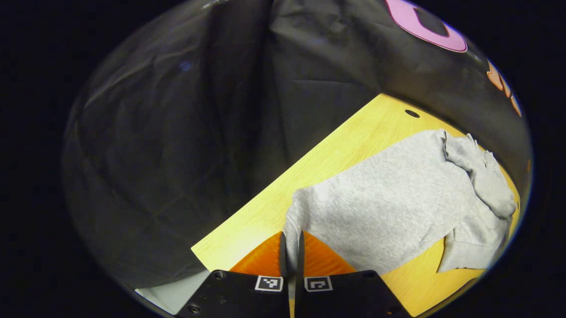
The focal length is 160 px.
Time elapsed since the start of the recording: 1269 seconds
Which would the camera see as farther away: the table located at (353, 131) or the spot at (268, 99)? spot at (268, 99)
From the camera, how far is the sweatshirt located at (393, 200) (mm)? 142
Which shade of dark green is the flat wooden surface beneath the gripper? It is not green; it is light yellow.
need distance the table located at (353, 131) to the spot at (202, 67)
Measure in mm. 368
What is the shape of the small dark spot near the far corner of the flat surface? Oval
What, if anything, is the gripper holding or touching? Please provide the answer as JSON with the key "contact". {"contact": "grey fabric"}
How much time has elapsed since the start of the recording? 1269 seconds
